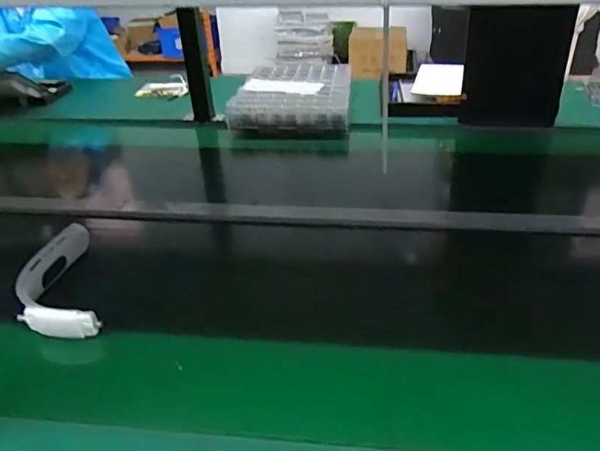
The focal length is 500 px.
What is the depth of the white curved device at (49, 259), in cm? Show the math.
Opposite edges: (72, 222), (72, 339)
Actual size ≈ 16.1 cm
Size in pixels = 339 − 222 = 117 px
Distance = focal length × actual size ÷ size in pixels = 500 × 16.1 ÷ 117 = 68.8 cm
